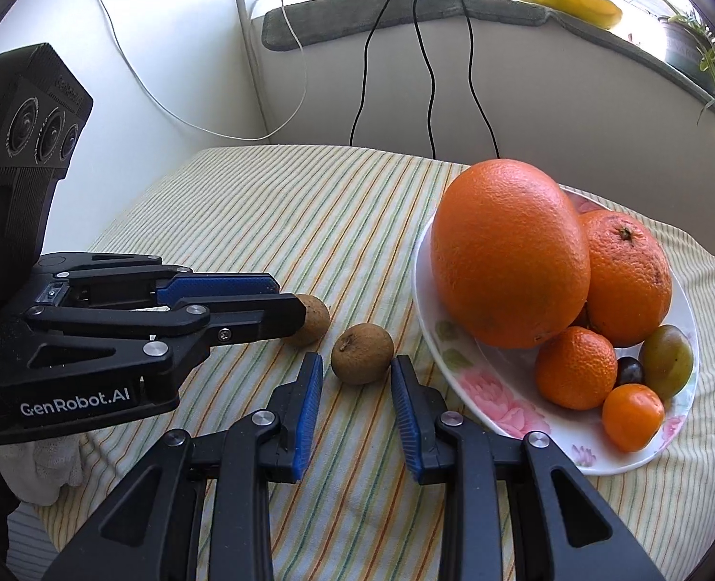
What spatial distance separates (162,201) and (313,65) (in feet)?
0.978

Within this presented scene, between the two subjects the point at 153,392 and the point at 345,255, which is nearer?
the point at 153,392

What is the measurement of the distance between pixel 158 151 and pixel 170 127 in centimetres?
4.0

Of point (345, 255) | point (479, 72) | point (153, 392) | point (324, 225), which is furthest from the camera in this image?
point (479, 72)

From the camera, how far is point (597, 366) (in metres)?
0.080

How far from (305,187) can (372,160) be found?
7.1cm

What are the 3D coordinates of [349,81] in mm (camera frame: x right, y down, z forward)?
(-11, -303, 350)

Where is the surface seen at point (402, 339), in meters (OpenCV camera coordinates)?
(0.022, 0.024, 0.142)

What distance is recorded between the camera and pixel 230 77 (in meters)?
0.361

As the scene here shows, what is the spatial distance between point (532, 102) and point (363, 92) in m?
0.240

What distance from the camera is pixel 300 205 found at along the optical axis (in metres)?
0.221

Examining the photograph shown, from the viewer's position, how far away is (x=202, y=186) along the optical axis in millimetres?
278

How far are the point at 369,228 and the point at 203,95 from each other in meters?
0.378

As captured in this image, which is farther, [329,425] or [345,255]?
[345,255]

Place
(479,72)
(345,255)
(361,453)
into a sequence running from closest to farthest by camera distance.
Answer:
(361,453), (345,255), (479,72)

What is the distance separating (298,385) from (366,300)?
7.7 cm

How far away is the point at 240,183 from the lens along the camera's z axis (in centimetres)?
26.1

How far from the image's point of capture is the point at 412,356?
136 mm

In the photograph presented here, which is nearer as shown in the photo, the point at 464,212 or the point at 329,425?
the point at 464,212

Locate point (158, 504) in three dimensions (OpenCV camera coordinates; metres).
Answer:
(-0.041, 0.045, 0.038)

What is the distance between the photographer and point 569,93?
0.800 ft

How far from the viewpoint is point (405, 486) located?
0.095 m

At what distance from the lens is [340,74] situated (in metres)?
0.345
